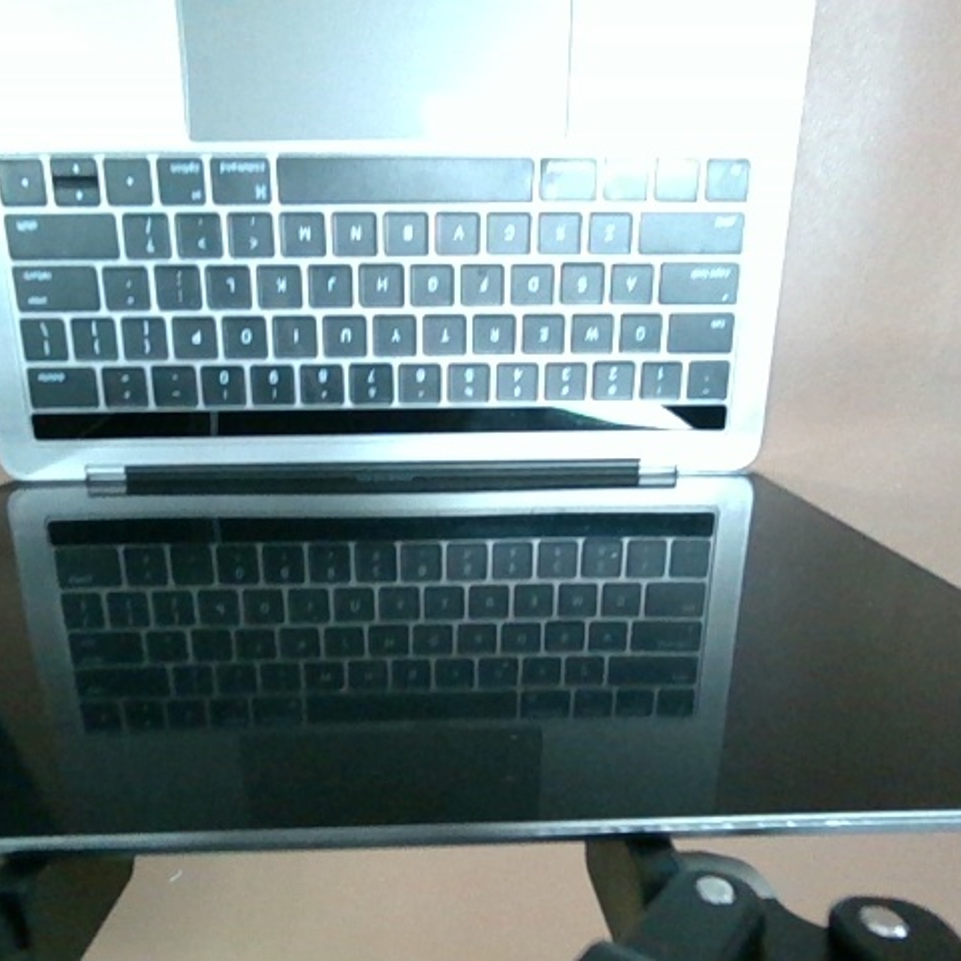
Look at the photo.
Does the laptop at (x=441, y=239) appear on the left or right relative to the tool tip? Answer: right
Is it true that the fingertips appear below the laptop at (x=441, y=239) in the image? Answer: yes
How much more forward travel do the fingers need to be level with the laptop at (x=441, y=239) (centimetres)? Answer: 13.1
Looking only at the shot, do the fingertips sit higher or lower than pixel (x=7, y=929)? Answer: higher
